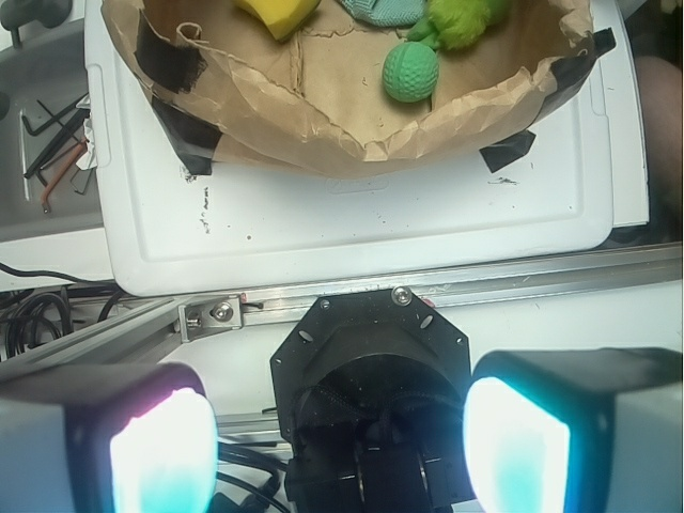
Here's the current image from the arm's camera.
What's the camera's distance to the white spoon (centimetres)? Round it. This image doesn't seem to have a white spoon in it.
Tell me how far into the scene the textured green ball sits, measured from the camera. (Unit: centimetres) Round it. 23 cm
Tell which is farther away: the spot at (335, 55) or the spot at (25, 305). The spot at (25, 305)
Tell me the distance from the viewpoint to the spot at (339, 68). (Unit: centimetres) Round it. 26 cm
